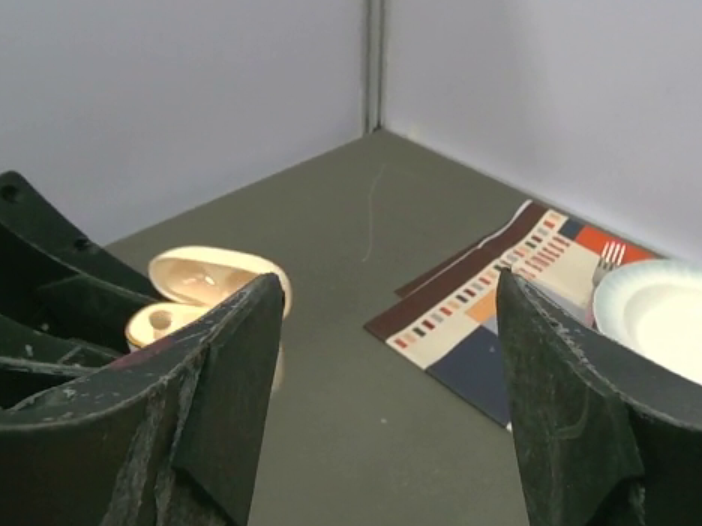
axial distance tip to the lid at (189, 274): 4 centimetres
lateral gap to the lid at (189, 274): left: 7 centimetres
